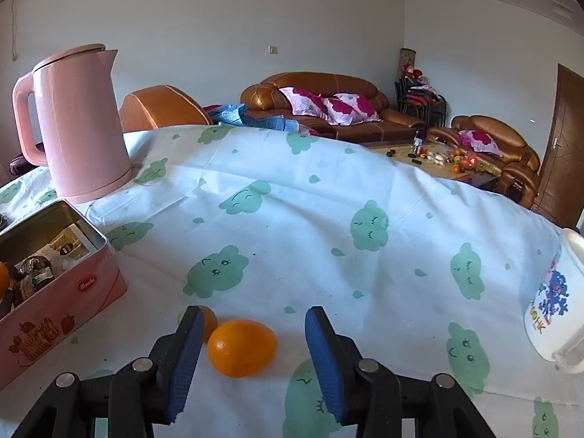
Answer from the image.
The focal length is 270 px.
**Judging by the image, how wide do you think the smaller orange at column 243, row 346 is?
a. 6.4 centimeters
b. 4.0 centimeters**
b

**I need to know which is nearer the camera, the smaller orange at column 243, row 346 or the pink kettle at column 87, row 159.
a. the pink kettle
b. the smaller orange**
b

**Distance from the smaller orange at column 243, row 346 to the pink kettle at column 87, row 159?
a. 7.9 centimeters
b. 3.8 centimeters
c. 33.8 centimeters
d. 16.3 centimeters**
c

